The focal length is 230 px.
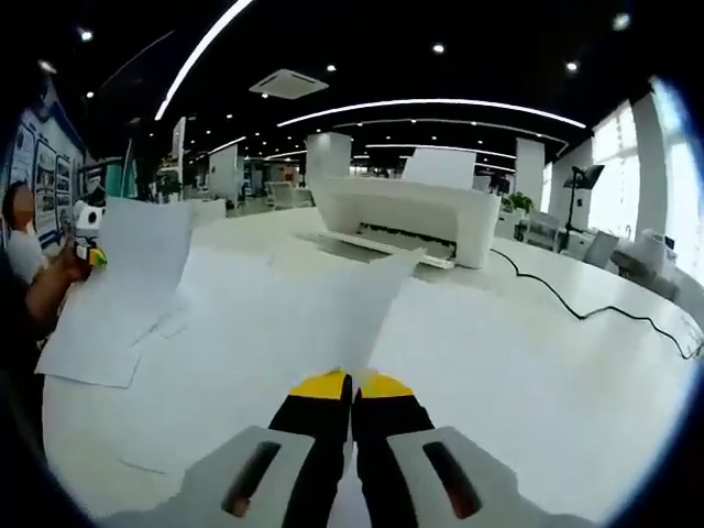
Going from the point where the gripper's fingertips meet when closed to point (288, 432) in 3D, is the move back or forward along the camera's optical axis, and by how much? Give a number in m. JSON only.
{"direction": "back", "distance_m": 0.070}

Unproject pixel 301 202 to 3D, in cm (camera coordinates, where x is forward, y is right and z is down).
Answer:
(356.3, -78.4, -104.0)

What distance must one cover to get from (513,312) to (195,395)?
1.184ft

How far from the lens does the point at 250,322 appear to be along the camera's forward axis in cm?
22.0

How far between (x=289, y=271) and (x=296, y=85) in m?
3.647

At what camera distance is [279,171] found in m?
4.948

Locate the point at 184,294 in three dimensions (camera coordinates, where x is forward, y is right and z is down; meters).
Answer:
(0.256, -0.227, 0.036)

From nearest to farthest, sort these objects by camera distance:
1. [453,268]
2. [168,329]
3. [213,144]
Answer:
[168,329] → [453,268] → [213,144]

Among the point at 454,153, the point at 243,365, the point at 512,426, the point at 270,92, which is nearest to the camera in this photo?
the point at 512,426

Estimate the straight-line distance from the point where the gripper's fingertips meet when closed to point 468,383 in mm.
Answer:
95

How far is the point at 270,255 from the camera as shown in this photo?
16.66 inches

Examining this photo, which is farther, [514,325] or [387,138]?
[387,138]

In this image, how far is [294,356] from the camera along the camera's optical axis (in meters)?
0.181

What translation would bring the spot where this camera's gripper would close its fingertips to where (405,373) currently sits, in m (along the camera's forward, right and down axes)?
(0.041, 0.032, 0.029)

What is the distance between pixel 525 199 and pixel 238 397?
3.585 meters

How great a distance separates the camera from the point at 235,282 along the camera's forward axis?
308 millimetres

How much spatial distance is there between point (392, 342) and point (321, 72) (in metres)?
3.791

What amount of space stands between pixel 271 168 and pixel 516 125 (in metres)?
5.562

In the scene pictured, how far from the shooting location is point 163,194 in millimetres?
2381

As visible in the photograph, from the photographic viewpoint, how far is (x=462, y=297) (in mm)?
299

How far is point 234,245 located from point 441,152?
0.659m

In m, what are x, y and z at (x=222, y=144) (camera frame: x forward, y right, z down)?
(4.417, -3.105, -2.989)

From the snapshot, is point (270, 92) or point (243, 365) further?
point (270, 92)

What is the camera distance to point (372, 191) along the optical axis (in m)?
0.435

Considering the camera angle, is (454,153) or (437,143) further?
(437,143)

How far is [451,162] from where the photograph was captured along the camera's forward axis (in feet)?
2.006

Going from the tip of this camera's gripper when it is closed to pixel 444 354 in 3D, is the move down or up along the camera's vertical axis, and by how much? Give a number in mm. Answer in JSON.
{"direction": "down", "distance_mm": 24}
